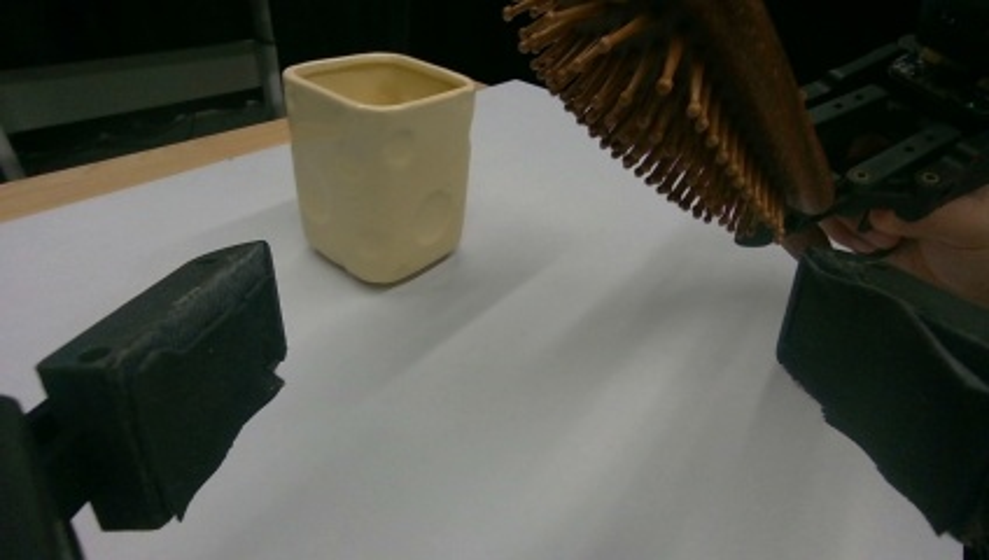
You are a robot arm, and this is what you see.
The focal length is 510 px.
Interpolating halfway from the wooden hairbrush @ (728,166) toward the cup, is the new point to the right or left of where you started? Answer: left
Moving straight at a fixed speed, which of the cup or the wooden hairbrush would take the camera fewer seconds to touch? Answer: the wooden hairbrush
Drag the wooden hairbrush horizontally toward the nearest side edge of the frame. Which of its sides is at the front, left or right? Answer: right
